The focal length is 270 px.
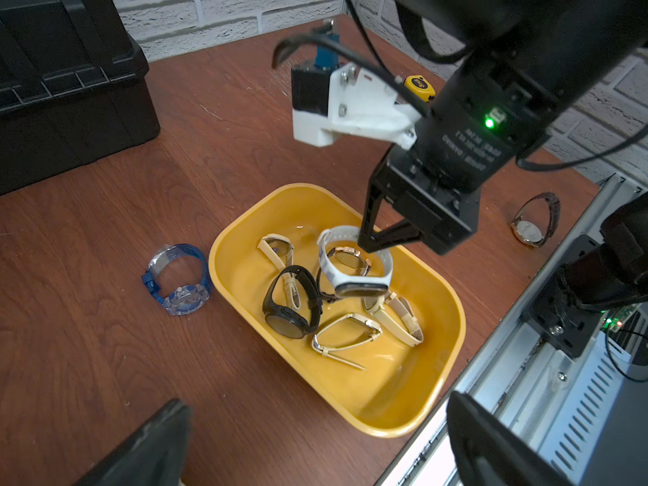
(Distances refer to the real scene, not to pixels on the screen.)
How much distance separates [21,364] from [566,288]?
24.18 inches

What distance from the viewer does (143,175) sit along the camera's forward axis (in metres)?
0.382

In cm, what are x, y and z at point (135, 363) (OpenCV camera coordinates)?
(-18.7, 11.2, 26.6)

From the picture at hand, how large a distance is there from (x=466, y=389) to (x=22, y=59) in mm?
551

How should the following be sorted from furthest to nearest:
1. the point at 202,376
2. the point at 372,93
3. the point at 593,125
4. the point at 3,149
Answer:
the point at 593,125 → the point at 3,149 → the point at 202,376 → the point at 372,93

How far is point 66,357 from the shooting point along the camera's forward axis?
0.857 feet

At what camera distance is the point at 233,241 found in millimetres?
296

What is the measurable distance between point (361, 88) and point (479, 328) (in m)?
0.298

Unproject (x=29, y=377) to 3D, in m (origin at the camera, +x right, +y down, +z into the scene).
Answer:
(-0.276, 0.118, 0.249)

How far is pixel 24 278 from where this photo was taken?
293mm

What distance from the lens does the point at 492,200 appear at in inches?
17.56

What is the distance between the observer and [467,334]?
0.326 m

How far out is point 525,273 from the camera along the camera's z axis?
0.383 meters

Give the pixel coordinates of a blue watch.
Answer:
[179, 280]

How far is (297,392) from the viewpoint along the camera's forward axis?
271 millimetres

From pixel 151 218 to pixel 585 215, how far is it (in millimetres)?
666

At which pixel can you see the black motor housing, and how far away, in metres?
(473, 155), 0.165 metres

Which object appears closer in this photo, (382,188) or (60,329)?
(382,188)

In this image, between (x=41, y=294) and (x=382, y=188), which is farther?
(x=41, y=294)

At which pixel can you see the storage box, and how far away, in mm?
[359,425], 209 mm
